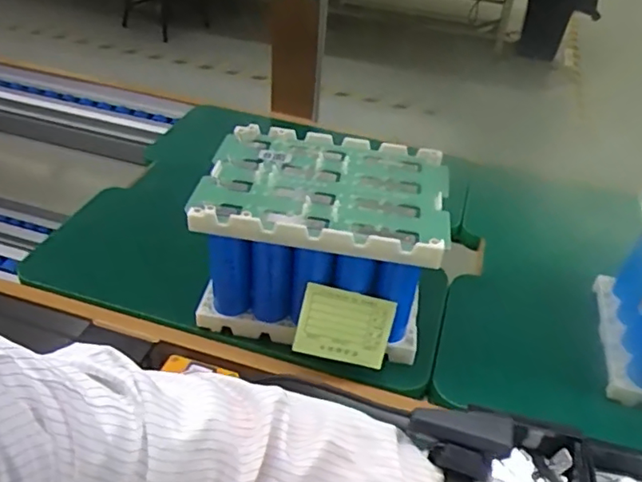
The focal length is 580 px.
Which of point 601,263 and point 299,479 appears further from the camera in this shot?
point 601,263

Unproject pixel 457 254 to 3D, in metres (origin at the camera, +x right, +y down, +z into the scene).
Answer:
(0.194, 0.019, 0.822)

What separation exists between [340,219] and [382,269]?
0.205 feet

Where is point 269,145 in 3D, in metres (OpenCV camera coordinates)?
(-0.059, -0.109, 0.663)

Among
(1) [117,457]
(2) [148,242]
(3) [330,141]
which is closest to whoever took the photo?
(1) [117,457]

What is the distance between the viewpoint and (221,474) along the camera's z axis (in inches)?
13.10

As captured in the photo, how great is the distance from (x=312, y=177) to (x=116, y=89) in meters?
0.694

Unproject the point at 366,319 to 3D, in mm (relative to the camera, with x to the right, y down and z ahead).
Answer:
(44, 77, 568)

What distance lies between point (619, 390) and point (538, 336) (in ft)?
0.472

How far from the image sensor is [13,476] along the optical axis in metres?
0.245

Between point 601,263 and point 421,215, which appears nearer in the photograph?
point 421,215

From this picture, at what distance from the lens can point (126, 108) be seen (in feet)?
3.716

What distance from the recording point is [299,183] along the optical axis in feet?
1.970

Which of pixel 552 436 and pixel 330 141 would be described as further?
pixel 330 141

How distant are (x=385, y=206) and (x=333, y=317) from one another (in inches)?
4.82

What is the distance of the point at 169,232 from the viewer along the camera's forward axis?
91.2 centimetres

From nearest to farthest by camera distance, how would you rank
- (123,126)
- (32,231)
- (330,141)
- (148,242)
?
1. (330,141)
2. (148,242)
3. (123,126)
4. (32,231)

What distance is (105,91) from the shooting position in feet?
3.777

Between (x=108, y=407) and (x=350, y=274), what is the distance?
0.297 m

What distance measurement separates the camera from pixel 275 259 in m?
0.562

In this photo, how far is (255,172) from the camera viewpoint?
1.995ft

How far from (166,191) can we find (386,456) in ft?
2.099

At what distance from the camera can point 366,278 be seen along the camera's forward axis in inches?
21.93
